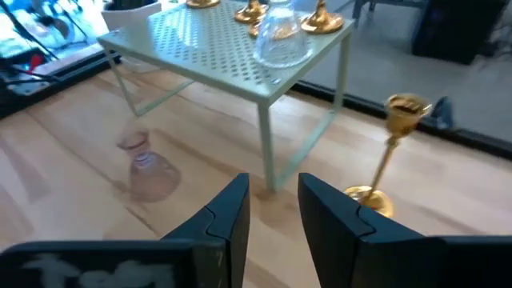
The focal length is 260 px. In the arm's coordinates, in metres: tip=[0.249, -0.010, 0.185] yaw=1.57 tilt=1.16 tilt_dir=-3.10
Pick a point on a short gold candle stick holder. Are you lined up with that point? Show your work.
Short gold candle stick holder: at (408, 107)
Spot straight below the gripper: below the image
Error right in the image: about 0.114 m
Error up in the image: about 0.113 m
Image right, in the arm's axes = (cos(yaw), sin(yaw)) = (cos(1.57), sin(1.57)) = (0.001, 1.000)
Image up, in the arm's axes = (-sin(yaw), cos(yaw)) = (-1.000, 0.001)
Move = error right * image right + error up * image up = 0.114 * (0.001, 1.000) + 0.113 * (-1.000, 0.001) = (-0.113, 0.114) m
Target = tip + move = (0.249, -0.010) + (-0.113, 0.114) = (0.136, 0.104) m
Length of the move = sqrt((-0.113)^2 + 0.114^2) = 0.161 m
Lined up (within 0.02 m)? 0.161 >= 0.02, so no
